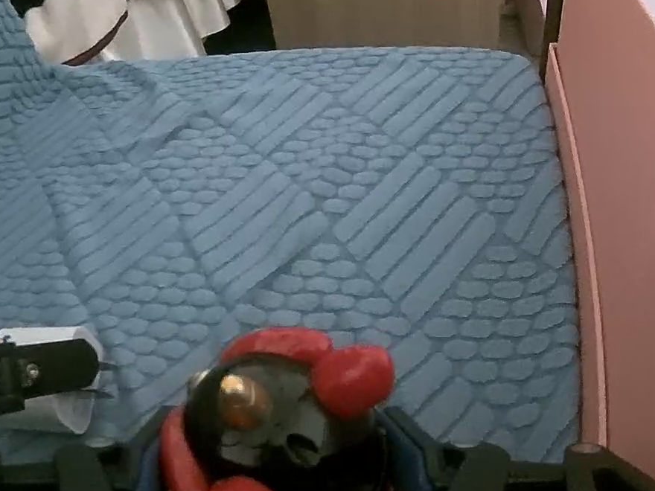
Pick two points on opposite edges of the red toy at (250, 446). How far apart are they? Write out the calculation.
Physical size ≈ 4.9 cm
Edges: (161, 446), (385, 446)
Size in the image = 385 - 161 = 224 px
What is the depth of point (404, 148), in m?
0.279
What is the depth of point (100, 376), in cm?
23.1
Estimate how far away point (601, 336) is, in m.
0.169
